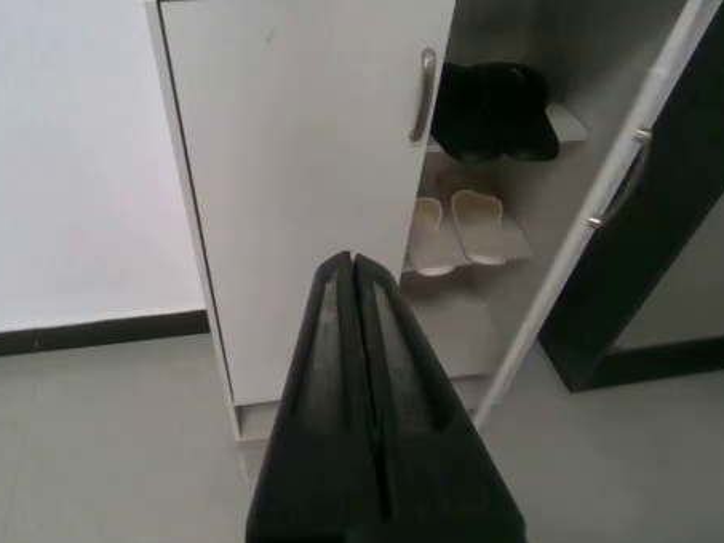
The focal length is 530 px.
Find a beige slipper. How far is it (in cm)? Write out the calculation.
Pixel: (477, 208)
Endpoints: (455, 229), (500, 226)
Size in pixels = √((500 − 455)² + (229 − 226)²) = 45 px
Physical size ≈ 8.5 cm
Distance from the camera = focal length × physical size ÷ size in pixels = 530 × 8.5 ÷ 45 = 100.1 cm
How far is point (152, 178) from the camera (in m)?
0.952
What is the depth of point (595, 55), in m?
0.719
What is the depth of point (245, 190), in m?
0.614
